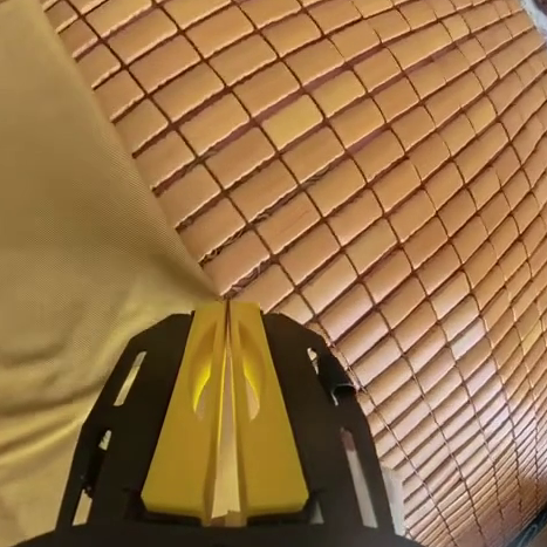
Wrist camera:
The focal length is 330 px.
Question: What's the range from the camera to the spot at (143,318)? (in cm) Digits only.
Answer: 15.0

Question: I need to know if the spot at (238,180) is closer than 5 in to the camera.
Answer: No

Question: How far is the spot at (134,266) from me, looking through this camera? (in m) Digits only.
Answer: 0.147

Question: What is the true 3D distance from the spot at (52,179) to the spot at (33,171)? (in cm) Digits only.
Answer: 1.1

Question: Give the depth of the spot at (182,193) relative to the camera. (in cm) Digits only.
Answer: 15.6

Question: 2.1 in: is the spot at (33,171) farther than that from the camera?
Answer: Yes

